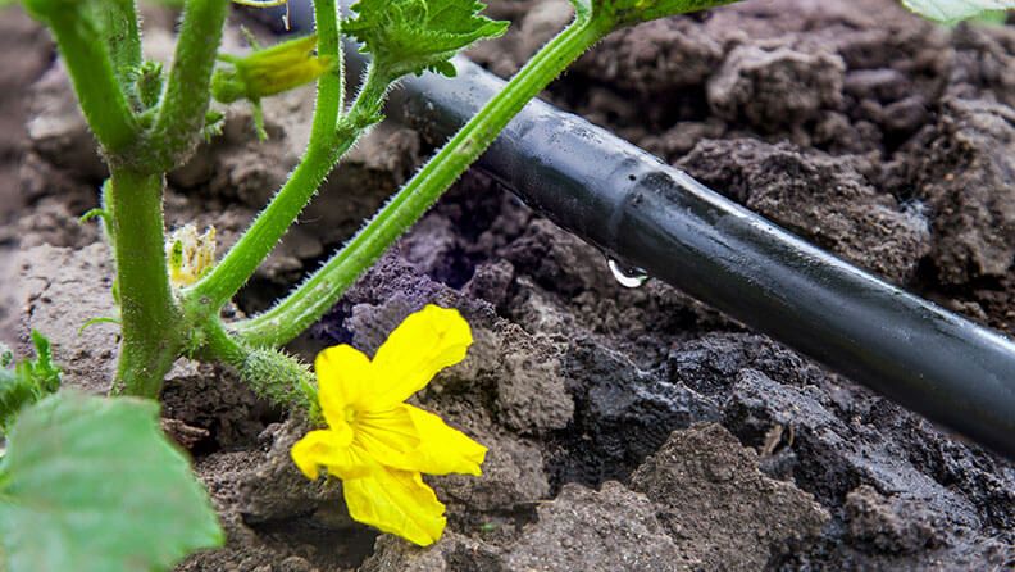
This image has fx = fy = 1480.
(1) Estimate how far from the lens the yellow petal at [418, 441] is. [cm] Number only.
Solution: 26.2
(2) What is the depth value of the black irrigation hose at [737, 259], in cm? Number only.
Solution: 31.3
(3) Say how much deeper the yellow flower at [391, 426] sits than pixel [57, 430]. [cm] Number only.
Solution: 4.3
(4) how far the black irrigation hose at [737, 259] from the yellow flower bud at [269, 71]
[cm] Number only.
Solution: 11.8
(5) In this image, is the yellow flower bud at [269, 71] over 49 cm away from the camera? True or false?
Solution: false
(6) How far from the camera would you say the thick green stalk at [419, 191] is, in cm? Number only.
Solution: 27.7
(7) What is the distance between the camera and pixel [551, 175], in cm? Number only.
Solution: 34.5
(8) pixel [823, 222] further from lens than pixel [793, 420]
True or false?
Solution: true
